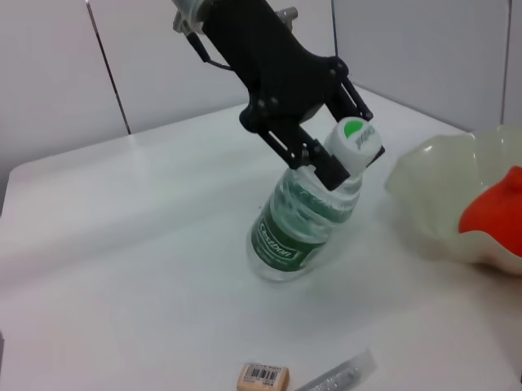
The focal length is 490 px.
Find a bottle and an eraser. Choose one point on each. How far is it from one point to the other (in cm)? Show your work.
Bottle: at (299, 217), depth ≈ 37.6 cm
Eraser: at (256, 378), depth ≈ 33.8 cm
Offset across the image ≈ 11.2 cm
Depth offset = 37.6 − 33.8 = 3.8 cm
Straight-line distance = √(offset across the image² + depth offset²) = √(11.2² + 3.8²) = 11.8 cm
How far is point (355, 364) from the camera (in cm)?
35.0
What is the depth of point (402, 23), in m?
0.709
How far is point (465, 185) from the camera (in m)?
0.510
